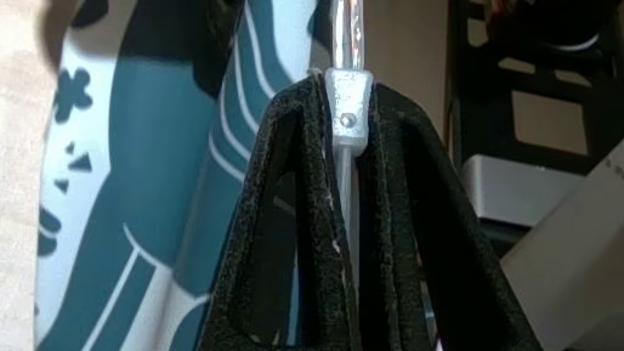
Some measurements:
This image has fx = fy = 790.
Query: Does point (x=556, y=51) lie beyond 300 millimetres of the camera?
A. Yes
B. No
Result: A. Yes
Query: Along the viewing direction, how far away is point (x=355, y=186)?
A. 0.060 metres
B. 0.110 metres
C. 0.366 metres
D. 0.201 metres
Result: B. 0.110 metres
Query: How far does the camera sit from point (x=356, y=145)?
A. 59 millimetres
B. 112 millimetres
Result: B. 112 millimetres
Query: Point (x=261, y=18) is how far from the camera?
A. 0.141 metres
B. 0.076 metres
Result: A. 0.141 metres
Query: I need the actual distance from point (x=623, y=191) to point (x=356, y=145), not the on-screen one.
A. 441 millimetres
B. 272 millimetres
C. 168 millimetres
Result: B. 272 millimetres
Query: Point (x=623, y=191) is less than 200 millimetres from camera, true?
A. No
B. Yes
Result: A. No
